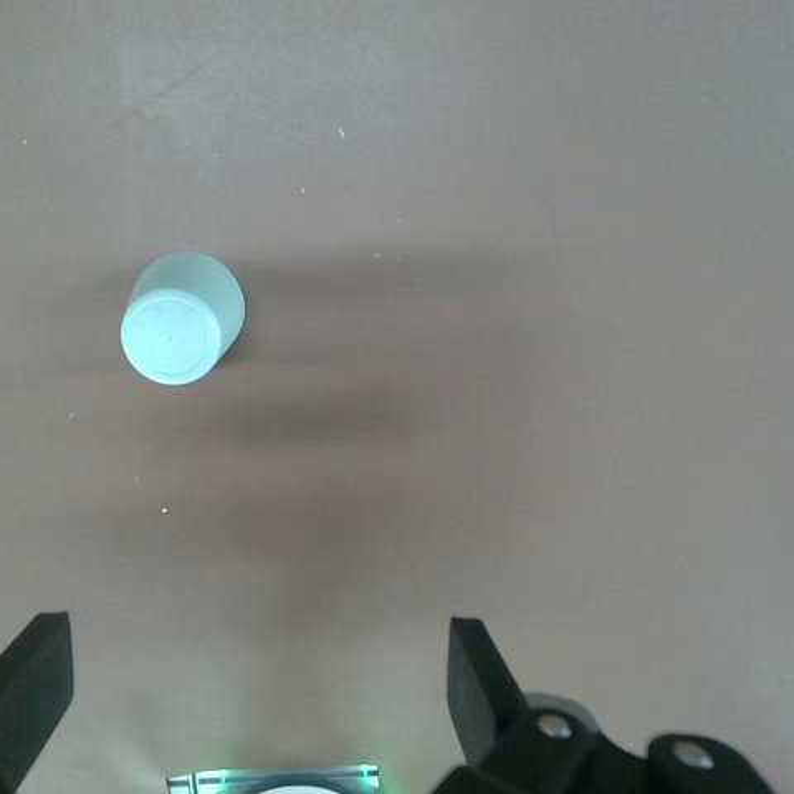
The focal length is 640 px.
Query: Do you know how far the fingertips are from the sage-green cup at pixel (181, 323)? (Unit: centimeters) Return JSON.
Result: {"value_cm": 22.3}
